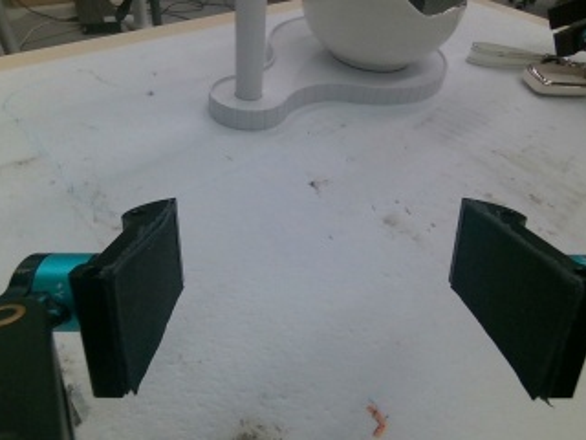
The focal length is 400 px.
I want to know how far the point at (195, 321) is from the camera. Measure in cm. Maybe 17.5 cm.
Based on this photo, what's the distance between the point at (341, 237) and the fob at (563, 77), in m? roughly 0.319 m
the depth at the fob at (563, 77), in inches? It's about 15.1 in away.
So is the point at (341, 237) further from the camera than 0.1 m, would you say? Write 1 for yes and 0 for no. 1
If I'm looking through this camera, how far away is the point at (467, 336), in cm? Around 18.4 cm.
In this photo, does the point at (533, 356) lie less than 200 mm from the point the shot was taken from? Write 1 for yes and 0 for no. 1
